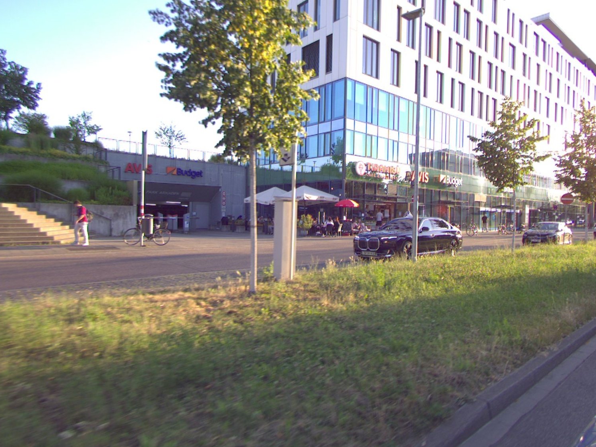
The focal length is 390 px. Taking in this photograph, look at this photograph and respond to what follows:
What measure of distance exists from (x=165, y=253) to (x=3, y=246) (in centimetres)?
577

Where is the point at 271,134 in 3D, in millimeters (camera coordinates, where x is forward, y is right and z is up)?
(6884, -464, 1507)

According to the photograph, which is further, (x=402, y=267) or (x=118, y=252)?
(x=118, y=252)

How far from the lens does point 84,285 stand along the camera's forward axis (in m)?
7.87

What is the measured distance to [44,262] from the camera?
10.9 metres

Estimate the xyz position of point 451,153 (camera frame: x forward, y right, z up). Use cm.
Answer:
(3733, 1443, 630)

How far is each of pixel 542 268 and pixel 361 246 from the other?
5.45m

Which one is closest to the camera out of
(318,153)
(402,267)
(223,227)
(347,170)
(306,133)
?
(306,133)

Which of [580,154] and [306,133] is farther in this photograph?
[580,154]

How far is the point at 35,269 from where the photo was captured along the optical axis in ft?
32.2

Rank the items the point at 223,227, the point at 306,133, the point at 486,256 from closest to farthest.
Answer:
the point at 306,133, the point at 486,256, the point at 223,227

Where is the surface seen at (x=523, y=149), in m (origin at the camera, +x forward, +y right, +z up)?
(13.64, 7.72, 2.43)

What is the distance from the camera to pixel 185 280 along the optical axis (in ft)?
28.2

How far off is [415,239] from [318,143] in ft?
63.6

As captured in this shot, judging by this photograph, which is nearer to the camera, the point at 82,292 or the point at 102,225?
the point at 82,292

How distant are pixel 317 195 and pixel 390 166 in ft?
24.8

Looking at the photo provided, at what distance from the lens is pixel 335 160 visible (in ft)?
92.4

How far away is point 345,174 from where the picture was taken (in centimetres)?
2758

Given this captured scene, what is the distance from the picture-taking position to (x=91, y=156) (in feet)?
85.4

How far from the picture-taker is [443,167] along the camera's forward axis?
36041 mm

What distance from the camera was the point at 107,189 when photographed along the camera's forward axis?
21.8 meters

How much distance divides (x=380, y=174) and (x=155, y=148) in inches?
703

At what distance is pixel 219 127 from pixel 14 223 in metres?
13.6
